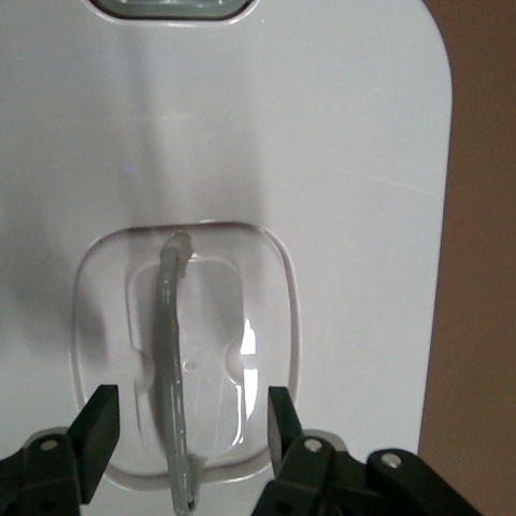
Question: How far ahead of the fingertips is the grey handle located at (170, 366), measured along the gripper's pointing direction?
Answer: 1.2 cm

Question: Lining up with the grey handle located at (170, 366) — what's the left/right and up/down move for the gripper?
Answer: 1.0 cm left, 1.8 cm up

